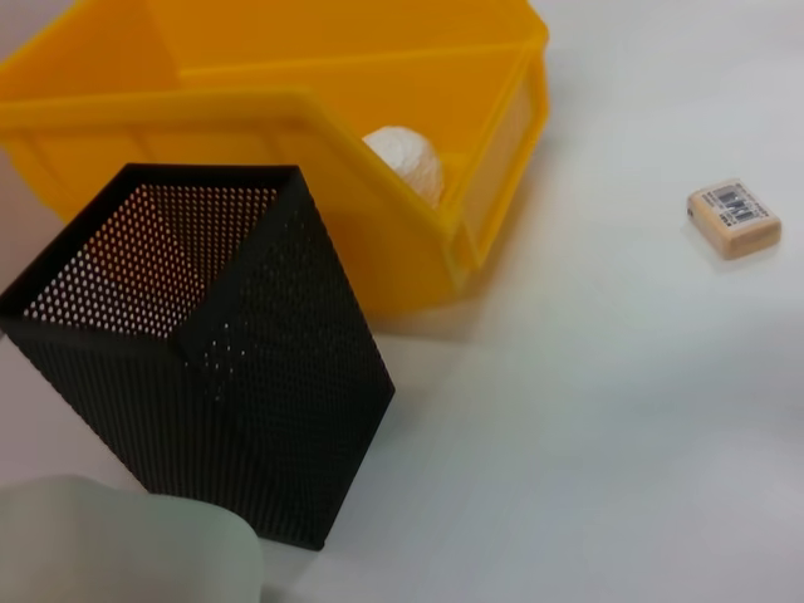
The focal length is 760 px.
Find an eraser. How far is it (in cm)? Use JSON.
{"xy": [726, 212], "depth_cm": 30.2}
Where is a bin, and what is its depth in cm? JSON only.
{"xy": [258, 380], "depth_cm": 22.1}
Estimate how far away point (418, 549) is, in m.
0.252
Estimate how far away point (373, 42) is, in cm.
37.6
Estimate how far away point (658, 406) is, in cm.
26.4
